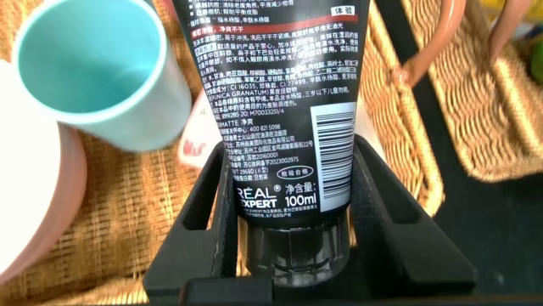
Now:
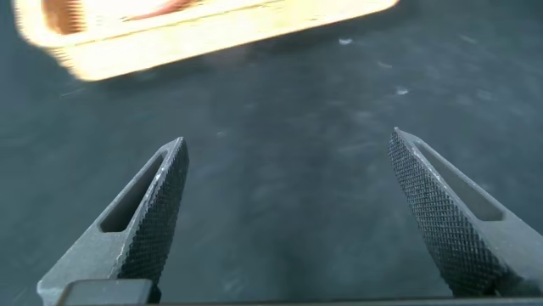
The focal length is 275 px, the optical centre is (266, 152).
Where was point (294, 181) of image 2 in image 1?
out of view
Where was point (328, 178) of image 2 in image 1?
out of view
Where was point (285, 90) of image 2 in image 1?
out of view
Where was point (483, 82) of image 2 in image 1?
out of view
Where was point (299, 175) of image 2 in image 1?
out of view
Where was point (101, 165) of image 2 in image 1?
out of view
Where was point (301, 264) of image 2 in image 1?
out of view
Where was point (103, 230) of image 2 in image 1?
on the gripper
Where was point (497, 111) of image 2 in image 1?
out of view
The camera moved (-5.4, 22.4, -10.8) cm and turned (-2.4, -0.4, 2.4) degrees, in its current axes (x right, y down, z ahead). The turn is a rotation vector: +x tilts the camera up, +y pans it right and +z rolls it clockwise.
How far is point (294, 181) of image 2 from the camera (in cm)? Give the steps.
Match in image 1: out of view, so can't triangulate
Depth by eye ≈ 28.5 cm
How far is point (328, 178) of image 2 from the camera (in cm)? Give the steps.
Match in image 1: out of view, so can't triangulate
Depth by eye ≈ 28.8 cm
